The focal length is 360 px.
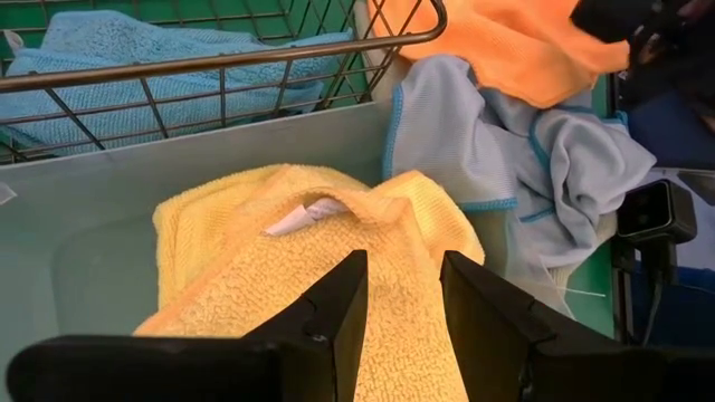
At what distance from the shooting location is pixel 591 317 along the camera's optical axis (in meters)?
0.289

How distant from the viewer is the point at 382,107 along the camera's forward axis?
224 millimetres

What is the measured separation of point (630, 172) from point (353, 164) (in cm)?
19.7

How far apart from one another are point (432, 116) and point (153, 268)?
19.1 cm

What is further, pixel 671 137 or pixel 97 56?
pixel 671 137

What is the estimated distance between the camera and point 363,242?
0.136 metres

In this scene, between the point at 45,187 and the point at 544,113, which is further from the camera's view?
the point at 544,113

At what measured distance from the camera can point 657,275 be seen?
0.281 m

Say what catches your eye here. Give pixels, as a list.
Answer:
- frosted clear basket [101, 223]
- yellow towel [324, 268]

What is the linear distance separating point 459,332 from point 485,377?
0.015 meters

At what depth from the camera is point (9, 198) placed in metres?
0.161

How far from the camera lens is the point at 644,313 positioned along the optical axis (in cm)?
29.1

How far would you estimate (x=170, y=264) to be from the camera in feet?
0.597

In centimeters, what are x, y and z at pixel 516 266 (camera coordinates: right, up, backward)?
(9.8, -3.9, -22.7)

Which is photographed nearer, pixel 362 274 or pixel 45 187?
pixel 362 274

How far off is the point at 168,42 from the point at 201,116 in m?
0.085

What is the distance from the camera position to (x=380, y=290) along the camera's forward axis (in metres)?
0.138

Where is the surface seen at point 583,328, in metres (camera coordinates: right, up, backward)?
(0.038, -0.021, -0.062)
